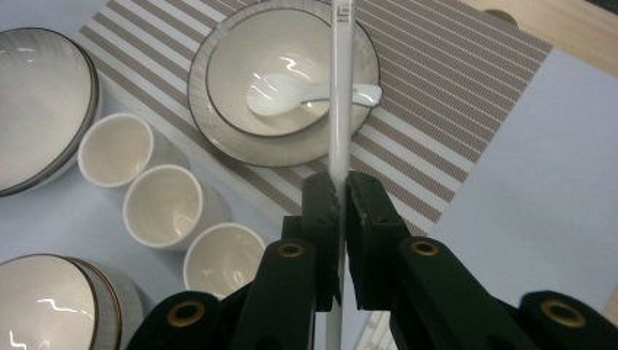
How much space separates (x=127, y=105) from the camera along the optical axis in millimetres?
342

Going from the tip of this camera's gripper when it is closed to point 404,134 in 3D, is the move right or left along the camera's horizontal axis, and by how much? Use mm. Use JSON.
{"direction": "right", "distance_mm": 84}

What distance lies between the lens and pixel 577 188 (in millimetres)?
275

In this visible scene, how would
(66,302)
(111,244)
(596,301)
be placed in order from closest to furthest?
(66,302), (596,301), (111,244)

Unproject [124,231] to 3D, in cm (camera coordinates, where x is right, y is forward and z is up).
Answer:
(-17.7, 30.4, -5.3)

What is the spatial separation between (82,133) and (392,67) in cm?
30.8

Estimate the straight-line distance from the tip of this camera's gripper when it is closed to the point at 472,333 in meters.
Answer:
0.07

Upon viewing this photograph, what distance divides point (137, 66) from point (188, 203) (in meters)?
0.18

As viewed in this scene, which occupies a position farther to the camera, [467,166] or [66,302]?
[467,166]

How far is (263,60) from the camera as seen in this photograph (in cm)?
29.6

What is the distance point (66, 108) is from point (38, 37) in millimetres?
79

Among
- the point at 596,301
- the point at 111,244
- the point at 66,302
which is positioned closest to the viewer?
the point at 66,302

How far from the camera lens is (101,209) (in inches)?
12.29

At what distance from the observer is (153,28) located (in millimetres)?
367

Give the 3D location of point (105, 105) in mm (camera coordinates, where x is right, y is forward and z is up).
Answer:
(-221, 344, 77)

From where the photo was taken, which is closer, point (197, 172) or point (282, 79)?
point (282, 79)

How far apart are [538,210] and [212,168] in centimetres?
30.0

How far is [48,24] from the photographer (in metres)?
0.38

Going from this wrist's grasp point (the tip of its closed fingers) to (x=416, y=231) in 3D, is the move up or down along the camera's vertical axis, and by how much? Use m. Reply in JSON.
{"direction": "down", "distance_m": 0.040}

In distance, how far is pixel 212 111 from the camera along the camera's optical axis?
0.31 m

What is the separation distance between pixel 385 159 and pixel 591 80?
0.694 feet

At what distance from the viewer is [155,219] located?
264 mm

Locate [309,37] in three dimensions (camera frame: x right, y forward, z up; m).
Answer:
(0.002, 0.277, 0.122)

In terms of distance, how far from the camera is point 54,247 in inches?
12.04

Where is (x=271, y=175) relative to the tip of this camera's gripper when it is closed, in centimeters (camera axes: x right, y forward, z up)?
(-4.4, 19.2, 0.9)

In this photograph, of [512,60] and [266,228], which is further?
[512,60]

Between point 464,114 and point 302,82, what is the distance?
0.520ft
